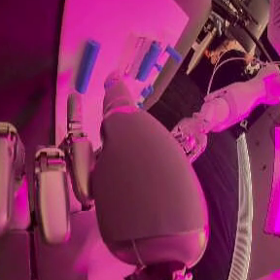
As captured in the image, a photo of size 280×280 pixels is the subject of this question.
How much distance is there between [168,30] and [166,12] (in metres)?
0.06

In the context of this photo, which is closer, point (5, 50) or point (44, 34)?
point (5, 50)

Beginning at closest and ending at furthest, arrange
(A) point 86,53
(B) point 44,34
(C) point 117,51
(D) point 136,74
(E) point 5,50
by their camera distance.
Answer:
(E) point 5,50
(B) point 44,34
(A) point 86,53
(C) point 117,51
(D) point 136,74

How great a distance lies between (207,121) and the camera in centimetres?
42.4

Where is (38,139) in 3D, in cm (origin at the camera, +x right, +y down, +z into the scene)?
(-13.4, 0.1, 13.8)

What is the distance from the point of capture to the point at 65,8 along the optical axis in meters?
0.07

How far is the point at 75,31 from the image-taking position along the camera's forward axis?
9.0cm

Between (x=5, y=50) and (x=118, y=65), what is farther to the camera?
(x=118, y=65)

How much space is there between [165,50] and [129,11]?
7.70 inches

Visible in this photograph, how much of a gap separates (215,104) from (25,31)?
0.50 meters

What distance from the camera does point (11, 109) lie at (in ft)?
0.26

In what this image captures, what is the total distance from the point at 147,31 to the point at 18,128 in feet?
0.72

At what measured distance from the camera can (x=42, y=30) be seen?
64 mm

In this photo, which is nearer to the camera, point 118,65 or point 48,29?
point 48,29

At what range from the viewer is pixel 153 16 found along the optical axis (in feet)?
0.59

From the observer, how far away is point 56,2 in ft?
0.20

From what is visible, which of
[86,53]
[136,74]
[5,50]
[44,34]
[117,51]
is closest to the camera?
[5,50]

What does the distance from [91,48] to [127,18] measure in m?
0.07

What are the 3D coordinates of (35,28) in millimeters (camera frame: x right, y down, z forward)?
(-70, -65, 59)

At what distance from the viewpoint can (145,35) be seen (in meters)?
0.20

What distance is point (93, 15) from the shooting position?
0.10m

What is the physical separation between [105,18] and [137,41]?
6.7 cm

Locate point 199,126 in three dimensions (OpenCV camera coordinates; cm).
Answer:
(20.9, -3.6, 44.4)
